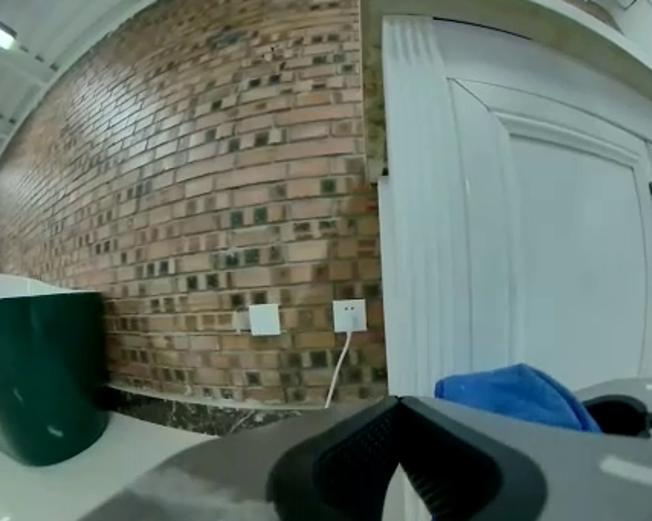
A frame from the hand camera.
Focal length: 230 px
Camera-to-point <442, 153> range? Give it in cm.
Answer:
14.8 centimetres.
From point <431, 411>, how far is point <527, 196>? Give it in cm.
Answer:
17.8 centimetres.
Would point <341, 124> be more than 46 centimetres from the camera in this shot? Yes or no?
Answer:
Yes.
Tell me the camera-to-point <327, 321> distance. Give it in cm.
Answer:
62.2 centimetres.
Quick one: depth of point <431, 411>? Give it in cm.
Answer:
7.7 centimetres.
